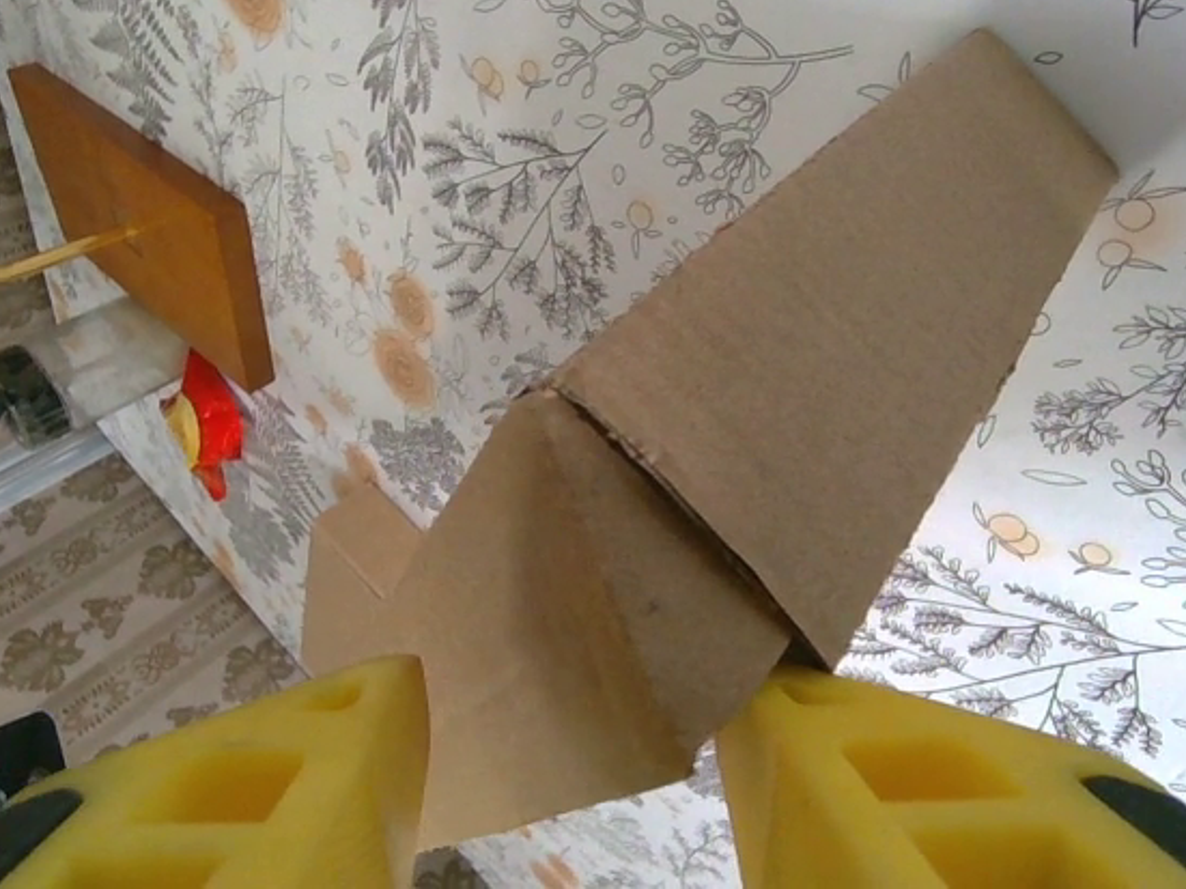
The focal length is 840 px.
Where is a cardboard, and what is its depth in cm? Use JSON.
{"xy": [702, 502], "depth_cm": 8.2}
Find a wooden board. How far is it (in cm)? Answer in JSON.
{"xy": [190, 263], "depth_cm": 44.6}
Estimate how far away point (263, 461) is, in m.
0.572
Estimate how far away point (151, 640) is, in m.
0.825
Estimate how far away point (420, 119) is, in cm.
29.7
